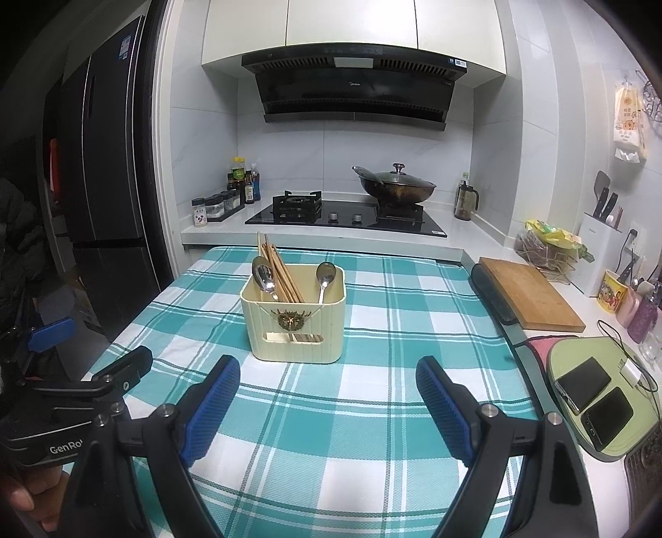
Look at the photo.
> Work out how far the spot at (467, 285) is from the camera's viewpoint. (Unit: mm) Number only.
651
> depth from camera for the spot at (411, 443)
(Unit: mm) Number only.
283
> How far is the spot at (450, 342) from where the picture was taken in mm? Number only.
451
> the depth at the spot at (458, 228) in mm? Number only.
946
